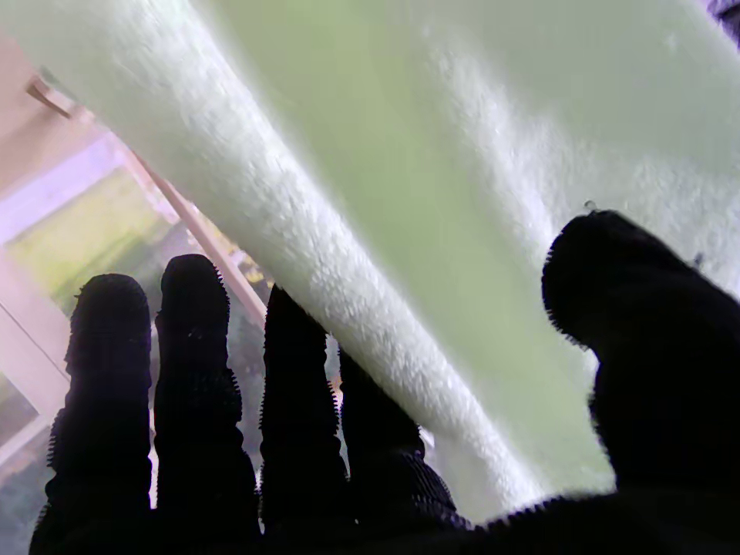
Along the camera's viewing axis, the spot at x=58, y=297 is 17.2 in out.
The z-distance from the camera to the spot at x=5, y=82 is 11.4 in.
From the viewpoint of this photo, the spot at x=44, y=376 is 16.5 in away.
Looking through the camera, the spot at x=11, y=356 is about 16.2 in away.
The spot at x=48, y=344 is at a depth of 16.7 in.
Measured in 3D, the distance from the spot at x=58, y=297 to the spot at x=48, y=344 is 2.1 in.
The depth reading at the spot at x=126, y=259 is 18.3 in.
